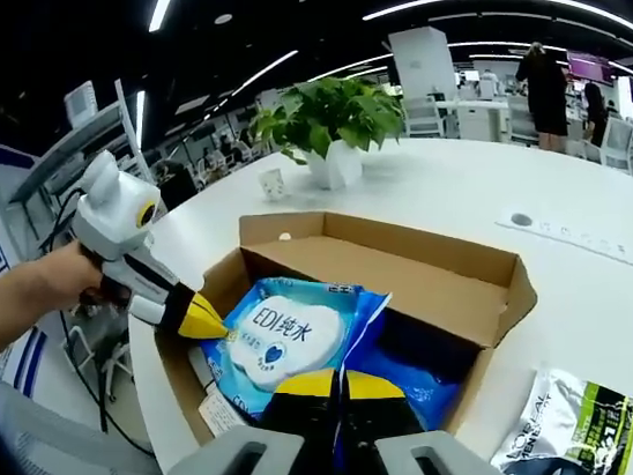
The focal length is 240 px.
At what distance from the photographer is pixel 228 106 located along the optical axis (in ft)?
17.706

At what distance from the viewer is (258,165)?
1482mm

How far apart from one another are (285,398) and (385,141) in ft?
3.701

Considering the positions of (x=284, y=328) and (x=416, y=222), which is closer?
(x=284, y=328)

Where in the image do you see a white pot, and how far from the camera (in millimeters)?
(336, 169), 605 millimeters

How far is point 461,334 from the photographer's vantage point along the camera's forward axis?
11.6 cm

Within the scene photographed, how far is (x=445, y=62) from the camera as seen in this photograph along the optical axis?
11.842 feet

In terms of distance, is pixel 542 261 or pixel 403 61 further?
pixel 403 61

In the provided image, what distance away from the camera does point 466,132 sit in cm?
232.9

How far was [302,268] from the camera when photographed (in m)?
0.227

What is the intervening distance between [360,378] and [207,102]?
6.757 metres

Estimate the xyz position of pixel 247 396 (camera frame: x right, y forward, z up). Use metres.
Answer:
(-0.052, 0.142, -0.112)

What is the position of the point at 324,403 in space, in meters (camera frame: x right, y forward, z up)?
(0.001, 0.069, -0.056)

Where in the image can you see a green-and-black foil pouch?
(570,432)

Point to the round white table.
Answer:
(604, 282)

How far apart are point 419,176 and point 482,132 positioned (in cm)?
256.2

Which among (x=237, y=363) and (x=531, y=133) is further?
(x=531, y=133)

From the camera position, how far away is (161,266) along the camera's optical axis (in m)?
0.212

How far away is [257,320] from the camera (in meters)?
0.180

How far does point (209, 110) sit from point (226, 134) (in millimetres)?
847
